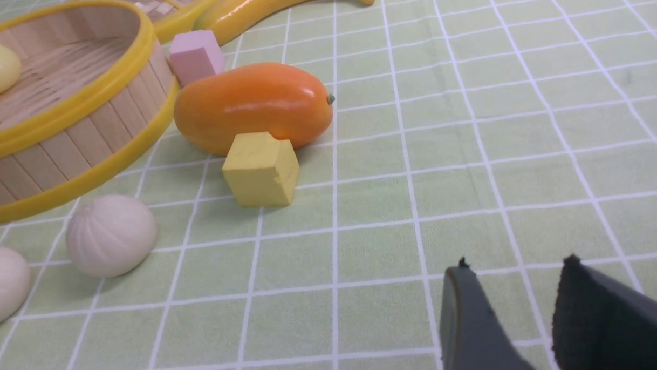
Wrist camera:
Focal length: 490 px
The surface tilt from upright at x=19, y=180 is 2°.
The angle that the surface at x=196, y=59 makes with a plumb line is 7°.
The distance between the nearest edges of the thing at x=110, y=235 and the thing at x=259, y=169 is 5 centimetres.
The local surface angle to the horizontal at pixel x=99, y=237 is 41°.
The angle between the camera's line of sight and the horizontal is 44°.
